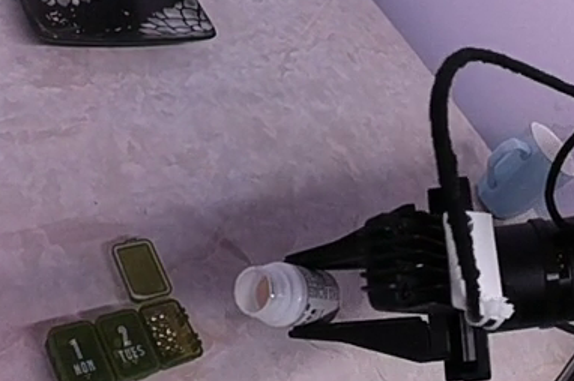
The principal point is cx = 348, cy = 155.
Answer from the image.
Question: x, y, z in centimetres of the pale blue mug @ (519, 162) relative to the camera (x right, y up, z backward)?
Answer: 19.6, -0.9, -59.2

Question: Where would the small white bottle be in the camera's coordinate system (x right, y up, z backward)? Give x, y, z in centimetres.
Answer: -3.3, -6.6, -24.5

